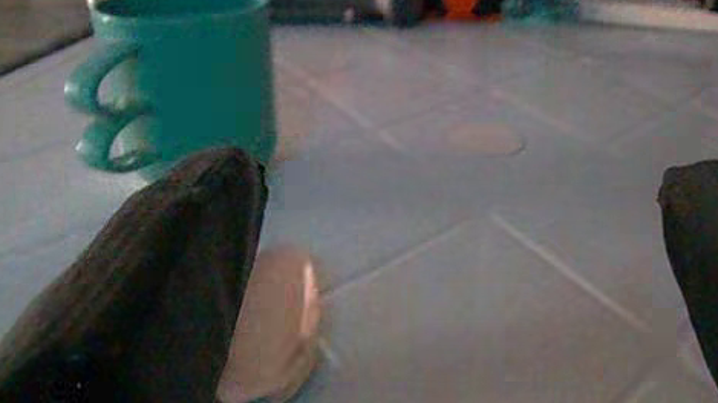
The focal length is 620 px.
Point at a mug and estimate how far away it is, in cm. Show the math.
Location: (186, 77)
Endpoints: (68, 79), (273, 68)
Size in the image = √((273 - 68)² + (79 - 68)²) = 205 px
Actual size ≈ 8.6 cm
Depth = focal length × actual size / size in the image = 620 × 8.6 / 205 = 26.0 cm
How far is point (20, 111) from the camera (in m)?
0.396
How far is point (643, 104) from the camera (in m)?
0.414
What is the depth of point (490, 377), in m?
0.202
